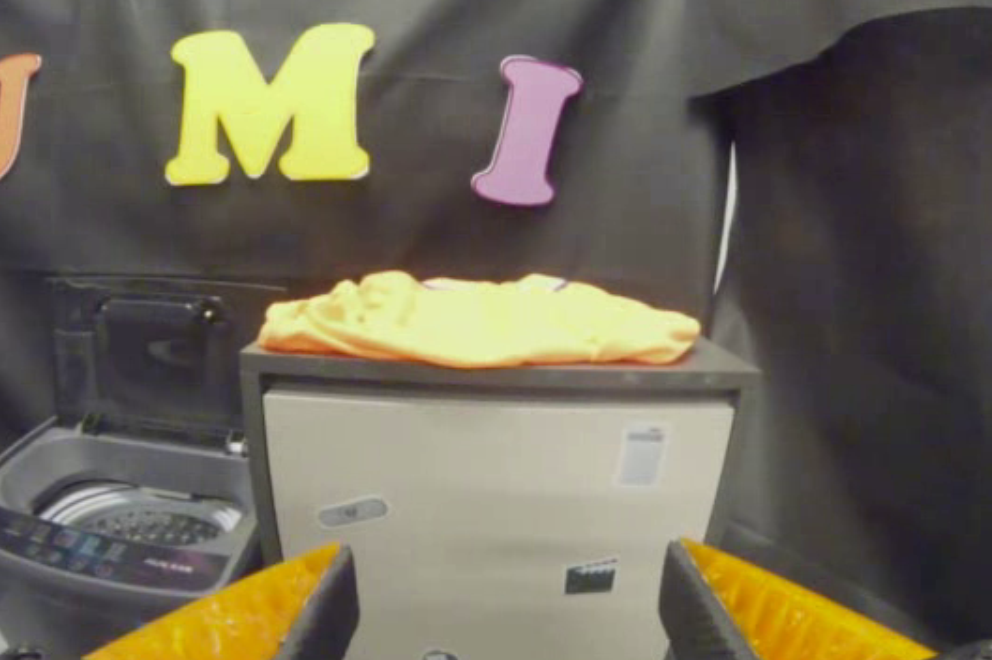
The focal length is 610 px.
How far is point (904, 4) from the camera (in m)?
0.447
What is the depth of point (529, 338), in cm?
44.8
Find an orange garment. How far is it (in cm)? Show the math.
Position in the image: (539, 321)
Endpoints: (267, 315), (698, 326)
Size in the image = √((698 - 267)² + (326 - 315)²) = 431 px
Physical size ≈ 35.8 cm
Distance = focal length · physical size / size in the image = 610 · 35.8 / 431 = 50.7 cm
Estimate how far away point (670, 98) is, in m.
0.980
